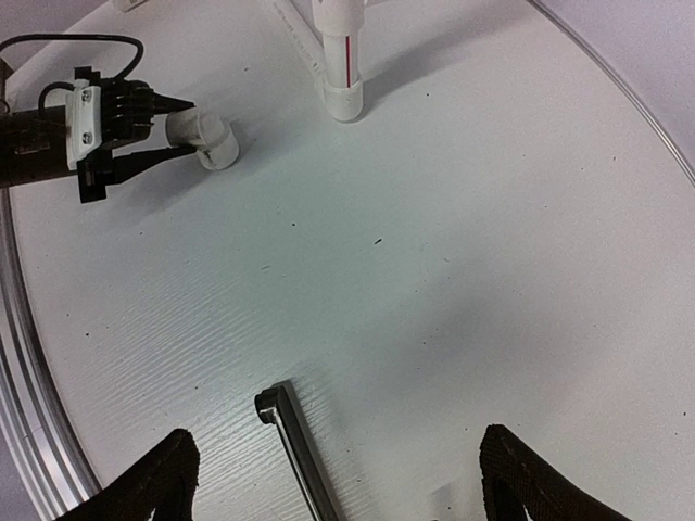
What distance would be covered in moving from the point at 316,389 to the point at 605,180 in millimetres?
334

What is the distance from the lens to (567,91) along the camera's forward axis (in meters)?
0.330

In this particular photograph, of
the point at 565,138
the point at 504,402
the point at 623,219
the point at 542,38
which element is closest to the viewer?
the point at 504,402

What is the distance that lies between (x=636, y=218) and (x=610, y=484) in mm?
256

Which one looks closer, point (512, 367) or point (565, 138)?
point (512, 367)

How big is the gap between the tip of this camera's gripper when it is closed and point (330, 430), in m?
0.185

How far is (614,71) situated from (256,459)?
58.0 centimetres

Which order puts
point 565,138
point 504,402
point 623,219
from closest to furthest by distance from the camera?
point 504,402 → point 623,219 → point 565,138

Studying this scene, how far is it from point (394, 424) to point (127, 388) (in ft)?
0.739

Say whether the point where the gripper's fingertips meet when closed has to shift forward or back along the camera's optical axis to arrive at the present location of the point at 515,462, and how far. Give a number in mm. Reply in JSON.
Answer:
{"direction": "back", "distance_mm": 22}

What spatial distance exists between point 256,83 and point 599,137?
1.193 feet

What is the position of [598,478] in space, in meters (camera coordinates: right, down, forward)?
(0.227, 0.190, 0.235)

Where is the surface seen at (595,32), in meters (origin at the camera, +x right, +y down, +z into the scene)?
(0.337, -0.302, 0.347)

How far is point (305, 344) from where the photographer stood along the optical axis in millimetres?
279

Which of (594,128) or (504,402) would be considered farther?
(594,128)

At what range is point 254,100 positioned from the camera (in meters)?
0.338

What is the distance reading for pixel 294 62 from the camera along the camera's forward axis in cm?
34.9

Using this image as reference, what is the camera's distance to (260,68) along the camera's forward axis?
34.9 centimetres

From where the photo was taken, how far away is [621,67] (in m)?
0.343

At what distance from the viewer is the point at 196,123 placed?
268mm

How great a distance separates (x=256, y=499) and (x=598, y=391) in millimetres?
298

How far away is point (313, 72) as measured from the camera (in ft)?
1.040

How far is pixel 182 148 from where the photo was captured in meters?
0.274

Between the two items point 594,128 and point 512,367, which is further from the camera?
point 594,128

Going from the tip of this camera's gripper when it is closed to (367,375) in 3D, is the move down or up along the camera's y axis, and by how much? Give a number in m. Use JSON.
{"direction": "down", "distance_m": 0.034}

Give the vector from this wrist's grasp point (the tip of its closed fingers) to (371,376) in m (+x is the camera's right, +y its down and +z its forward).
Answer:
(0.022, 0.035, 0.177)

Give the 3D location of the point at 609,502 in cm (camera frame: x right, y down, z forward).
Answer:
(24.4, 21.8, 22.7)
